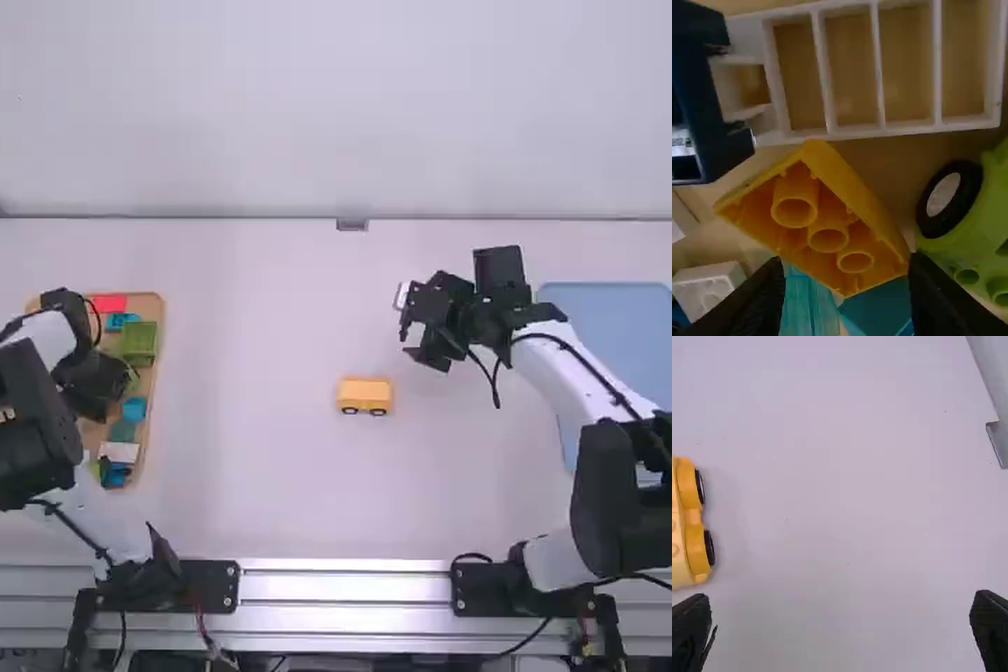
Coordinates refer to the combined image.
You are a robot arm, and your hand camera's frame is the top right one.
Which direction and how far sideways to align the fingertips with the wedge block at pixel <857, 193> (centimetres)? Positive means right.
+0.3
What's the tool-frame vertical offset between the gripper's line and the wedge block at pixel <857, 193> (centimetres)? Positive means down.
-3.0
